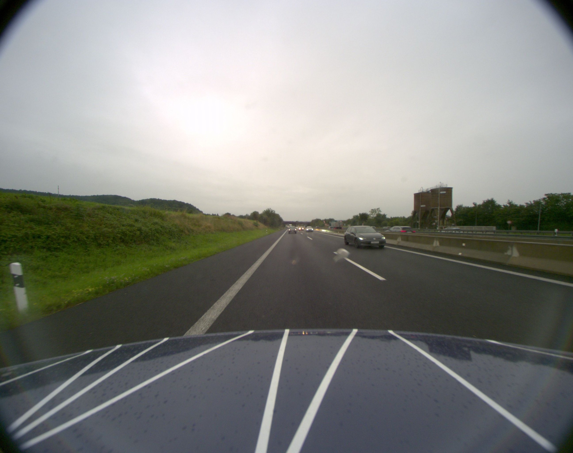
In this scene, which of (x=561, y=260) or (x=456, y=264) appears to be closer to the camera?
(x=561, y=260)

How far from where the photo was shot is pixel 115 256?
9.52 meters

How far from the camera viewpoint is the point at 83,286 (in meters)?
5.82

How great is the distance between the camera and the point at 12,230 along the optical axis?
7168mm

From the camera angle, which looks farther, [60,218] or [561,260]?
[60,218]

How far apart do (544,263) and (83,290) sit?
12879mm

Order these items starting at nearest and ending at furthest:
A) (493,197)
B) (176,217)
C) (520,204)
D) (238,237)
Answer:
(176,217)
(238,237)
(520,204)
(493,197)

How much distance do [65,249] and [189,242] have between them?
8.23m

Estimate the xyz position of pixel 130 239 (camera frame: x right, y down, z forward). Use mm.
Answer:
(-8954, 606, 11498)

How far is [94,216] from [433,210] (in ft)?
302

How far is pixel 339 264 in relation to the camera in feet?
28.1

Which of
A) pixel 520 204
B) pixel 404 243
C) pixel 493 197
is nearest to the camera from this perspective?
pixel 404 243

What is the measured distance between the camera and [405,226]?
3008 inches

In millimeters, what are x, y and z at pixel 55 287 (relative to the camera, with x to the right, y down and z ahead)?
(-7026, 1761, 6085)

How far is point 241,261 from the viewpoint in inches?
393

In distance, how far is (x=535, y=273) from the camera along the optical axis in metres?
5.99

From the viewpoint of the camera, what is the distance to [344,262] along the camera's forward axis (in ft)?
29.1

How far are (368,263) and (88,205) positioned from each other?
1836 cm

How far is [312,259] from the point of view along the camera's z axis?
394 inches

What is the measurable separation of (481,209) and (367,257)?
92.8m

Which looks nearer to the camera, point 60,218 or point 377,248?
point 60,218

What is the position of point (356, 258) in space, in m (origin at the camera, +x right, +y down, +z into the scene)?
(3.36, 1.46, 9.74)

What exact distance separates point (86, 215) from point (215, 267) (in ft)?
27.1
